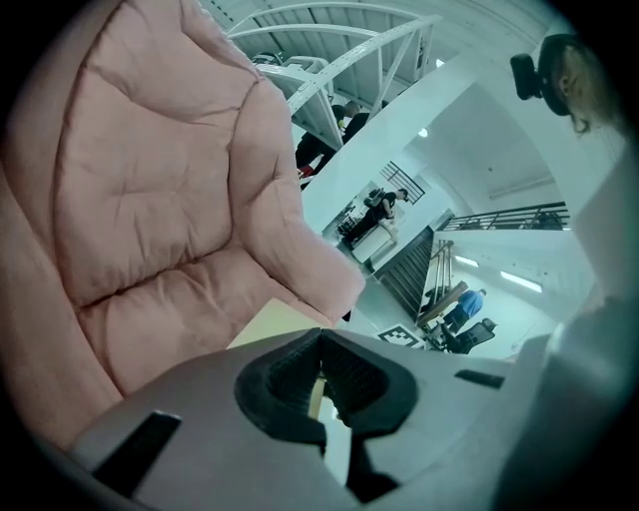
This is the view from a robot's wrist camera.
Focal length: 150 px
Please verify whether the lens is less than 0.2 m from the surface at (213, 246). no
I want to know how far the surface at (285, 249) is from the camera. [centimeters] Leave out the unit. 36.5
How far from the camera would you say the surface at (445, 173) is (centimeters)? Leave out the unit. 432.8
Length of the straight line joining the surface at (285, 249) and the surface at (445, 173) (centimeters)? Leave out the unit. 704.7
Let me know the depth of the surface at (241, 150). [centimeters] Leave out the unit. 30.6
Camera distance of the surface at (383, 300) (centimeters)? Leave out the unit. 252.9
